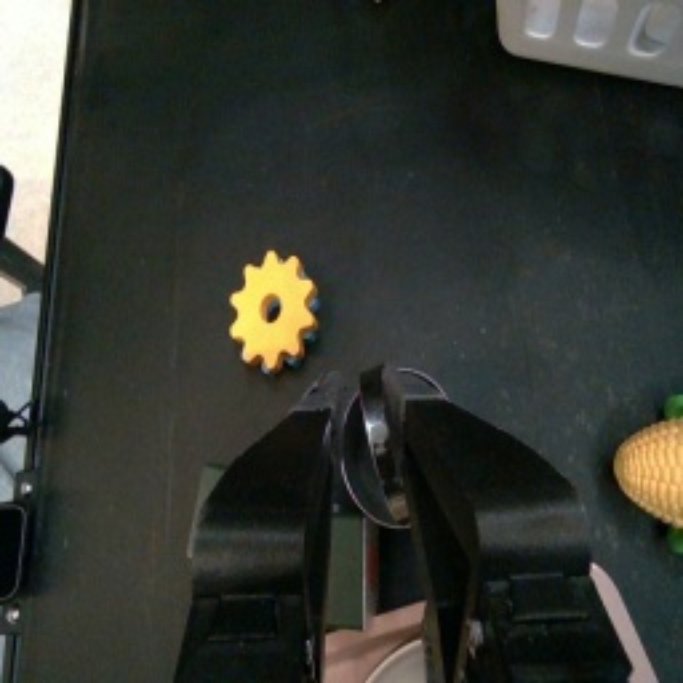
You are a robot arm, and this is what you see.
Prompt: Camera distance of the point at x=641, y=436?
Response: Somewhere near 0.176 m.

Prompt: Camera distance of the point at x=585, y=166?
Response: Somewhere near 0.226 m.

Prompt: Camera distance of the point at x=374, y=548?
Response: Somewhere near 0.200 m.

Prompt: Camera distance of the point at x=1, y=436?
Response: Somewhere near 0.275 m.

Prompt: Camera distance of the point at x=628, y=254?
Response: Somewhere near 0.211 m.

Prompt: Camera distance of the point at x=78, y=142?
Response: Somewhere near 0.331 m.

